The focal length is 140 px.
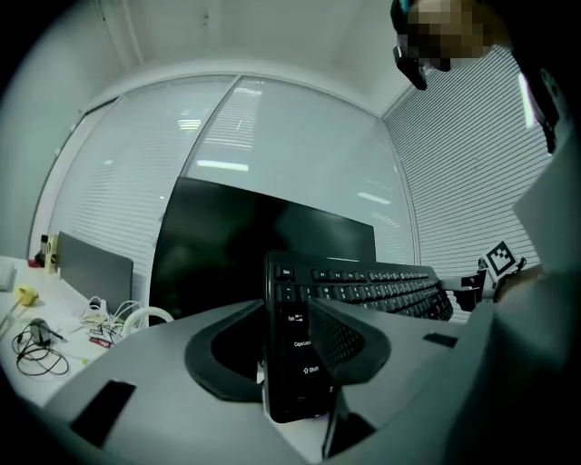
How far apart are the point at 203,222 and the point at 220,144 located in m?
0.497

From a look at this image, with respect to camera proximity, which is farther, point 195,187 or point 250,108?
point 250,108

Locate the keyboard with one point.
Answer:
[364,289]

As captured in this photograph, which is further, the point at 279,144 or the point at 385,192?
the point at 385,192

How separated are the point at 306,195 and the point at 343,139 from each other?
512 mm

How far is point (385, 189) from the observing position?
69.6 cm

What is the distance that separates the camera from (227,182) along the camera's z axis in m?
0.499

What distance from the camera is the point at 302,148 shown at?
616mm

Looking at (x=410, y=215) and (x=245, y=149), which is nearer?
(x=245, y=149)

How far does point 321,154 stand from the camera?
63.3 centimetres

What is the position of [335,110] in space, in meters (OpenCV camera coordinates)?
(0.353, -0.905, 0.786)

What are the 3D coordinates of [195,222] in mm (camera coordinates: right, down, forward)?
(-179, -17, 236)

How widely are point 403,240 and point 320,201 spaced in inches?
22.02

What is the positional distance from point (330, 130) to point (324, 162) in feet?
0.974

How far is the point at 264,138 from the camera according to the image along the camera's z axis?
58.3 cm

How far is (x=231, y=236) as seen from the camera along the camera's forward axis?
0.259 meters

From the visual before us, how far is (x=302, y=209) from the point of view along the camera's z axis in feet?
1.131

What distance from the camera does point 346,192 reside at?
0.613 meters
